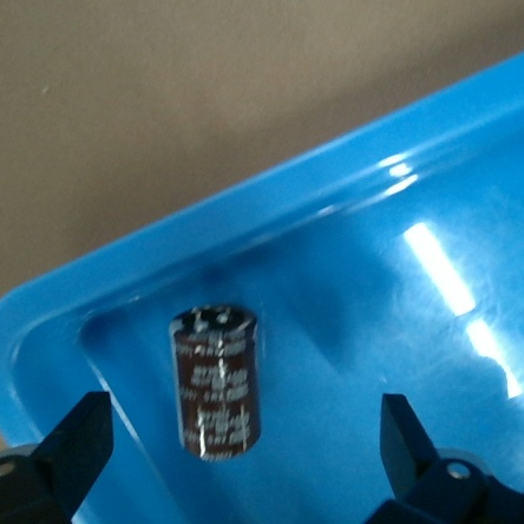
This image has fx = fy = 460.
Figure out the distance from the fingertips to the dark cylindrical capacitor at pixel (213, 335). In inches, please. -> 1.6 in
